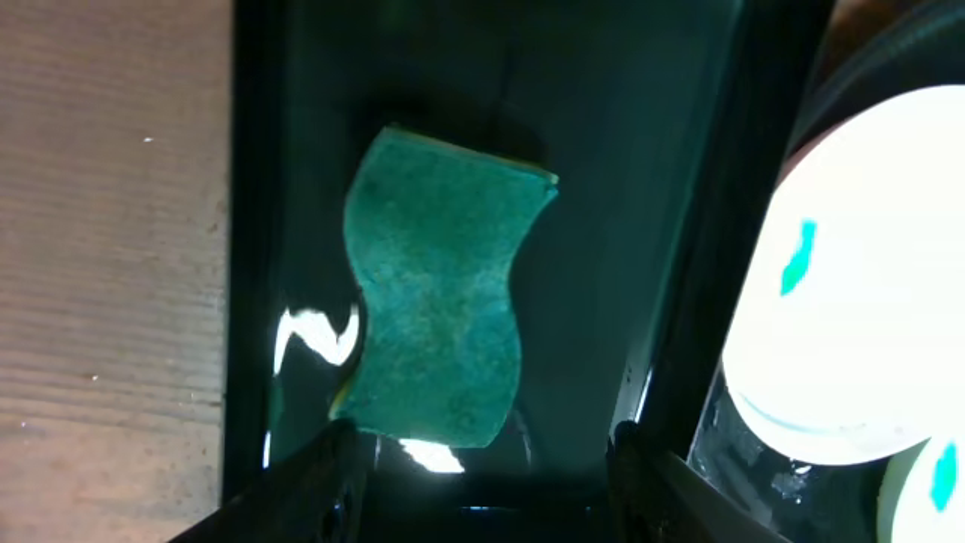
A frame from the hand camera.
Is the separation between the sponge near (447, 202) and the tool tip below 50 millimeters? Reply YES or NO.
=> NO
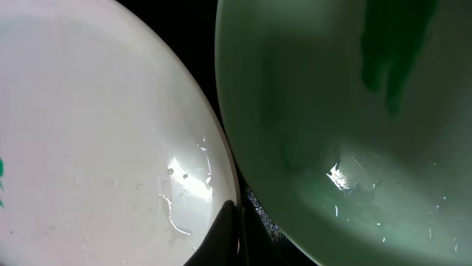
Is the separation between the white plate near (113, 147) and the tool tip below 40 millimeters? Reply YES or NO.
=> NO
